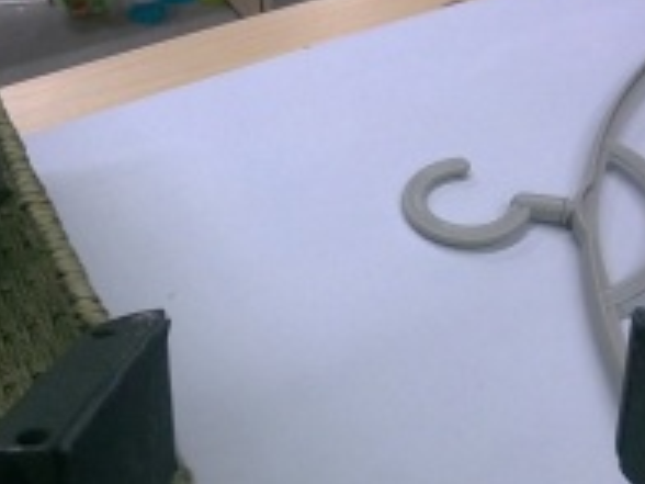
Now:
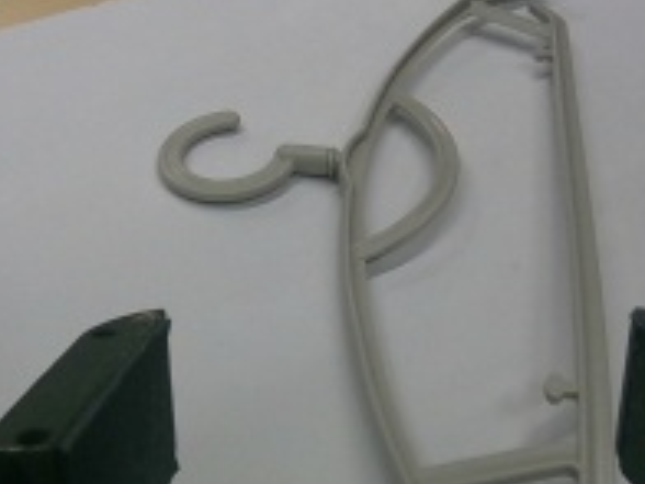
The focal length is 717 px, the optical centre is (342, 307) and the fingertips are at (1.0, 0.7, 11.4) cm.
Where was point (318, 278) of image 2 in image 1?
[571, 322]
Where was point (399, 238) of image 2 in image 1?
out of view
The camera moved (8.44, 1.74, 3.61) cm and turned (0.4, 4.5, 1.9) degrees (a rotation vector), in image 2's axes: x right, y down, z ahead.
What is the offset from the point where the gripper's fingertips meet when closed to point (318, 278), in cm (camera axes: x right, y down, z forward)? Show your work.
Match in image 1: (571, 322)
Lens distortion: small
With the camera's turn undone = (571, 322) rotated by (-0.4, -4.5, -1.9) degrees = (511, 320)
Shift in x = 511 - 318 = 193 px
Pixels from centre = 511 - 342 = 169 px
Depth = (focal length * move right - pixels from centre * move ahead) / shift = (717 * 8.44 - 169 * 3.61) / 193 = (6051.48 - 610.09) / 193 = 5441.39 / 193 = 28.2 cm
Right of the camera = (x - centre x) * depth / focal length = (318 - 342) * 28.2 / 717 = -0.9 cm
Down from the camera = (y - centre y) * depth / focal length = (278 - 307) * 28.2 / 717 = -1.1 cm
Offset = (right, down, depth) - fingertips = (-0.9, -1.1, 28.2) - (1.0, 0.7, 11.4) = (-1.9, -1.8, 16.8) cm
Is that point where the fingertips would close? no
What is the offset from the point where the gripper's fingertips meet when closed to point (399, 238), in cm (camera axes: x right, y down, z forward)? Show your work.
Match in image 1: out of view, so can't triangulate
Estimated depth ~ 29.1 cm
Right of the camera = (x - centre x) * depth / focal length = (399 - 342) * 29.1 / 717 = 2.3 cm
Down from the camera = (y - centre y) * depth / focal length = (238 - 307) * 29.1 / 717 = -2.8 cm
Offset = (right, down, depth) - fingertips = (2.3, -2.8, 29.1) - (1.0, 0.7, 11.4) = (1.3, -3.5, 17.7) cm
Is that point where the fingertips would close? no
